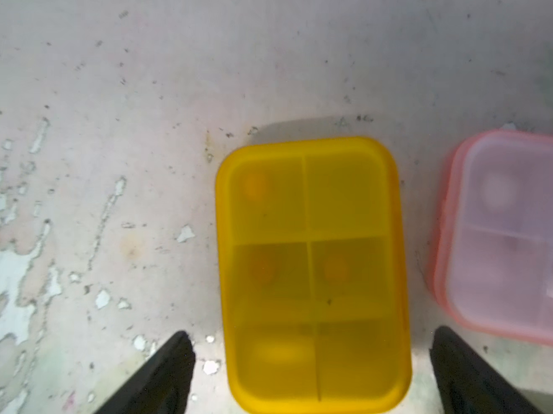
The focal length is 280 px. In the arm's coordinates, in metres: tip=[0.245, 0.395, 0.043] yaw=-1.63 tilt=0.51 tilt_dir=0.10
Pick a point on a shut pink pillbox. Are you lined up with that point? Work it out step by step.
Shut pink pillbox: at (543, 240)
Where the gripper would land: (307, 338)
Error right in the image ~ 0.084 m
Error up in the image ~ 0.031 m
Image right, in the arm's axes = (cos(yaw), sin(yaw)) = (cos(-1.63), sin(-1.63)) = (-0.059, -0.998)
Image up, in the arm's axes = (-sin(yaw), cos(yaw)) = (0.998, -0.059)
Move = error right * image right + error up * image up = 0.084 * (-0.059, -0.998) + 0.031 * (0.998, -0.059) = (0.026, -0.086) m
Target = tip + move = (0.245, 0.395) + (0.026, -0.086) = (0.271, 0.309) m
Distance to move = sqrt(0.026**2 + (-0.086)**2) = 0.090 m
Lined up (within 0.02 m)? 0.090 >= 0.02, so no
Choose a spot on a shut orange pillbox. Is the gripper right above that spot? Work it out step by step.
Shut orange pillbox: at (313, 276)
Where the gripper would land: (307, 338)
Error right in the image ~ 0.002 m
Error up in the image ~ 0.020 m
Image right, in the arm's axes = (cos(yaw), sin(yaw)) = (cos(-1.63), sin(-1.63)) = (-0.059, -0.998)
Image up, in the arm's axes = (-sin(yaw), cos(yaw)) = (0.998, -0.059)
Move = error right * image right + error up * image up = 0.002 * (-0.059, -0.998) + 0.020 * (0.998, -0.059) = (0.020, -0.003) m
Target = tip + move = (0.245, 0.395) + (0.020, -0.003) = (0.265, 0.392) m
Distance to move = sqrt(0.020**2 + (-0.003)**2) = 0.02022 m
Lined up (within 0.02 m)? 0.02022 >= 0.02, so no
